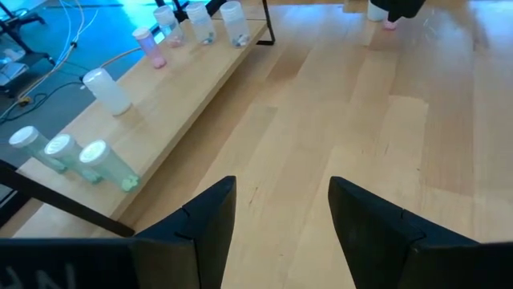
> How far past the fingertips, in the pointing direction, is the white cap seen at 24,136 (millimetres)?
178 mm from the fingertips.
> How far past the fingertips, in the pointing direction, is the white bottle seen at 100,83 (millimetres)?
260 mm from the fingertips.
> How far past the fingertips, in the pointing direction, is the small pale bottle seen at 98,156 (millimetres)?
126 mm from the fingertips.
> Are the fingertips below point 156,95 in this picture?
Yes.
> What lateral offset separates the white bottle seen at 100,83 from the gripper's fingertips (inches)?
Probably 8.9 in left.
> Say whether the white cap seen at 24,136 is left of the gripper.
yes
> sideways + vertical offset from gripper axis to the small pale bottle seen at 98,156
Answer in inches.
Move 6.3 in left and 1.4 in down.
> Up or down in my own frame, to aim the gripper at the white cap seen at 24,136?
It's down.
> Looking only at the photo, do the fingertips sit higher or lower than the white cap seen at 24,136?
In the photo, the fingertips appear lower than the white cap seen at 24,136.
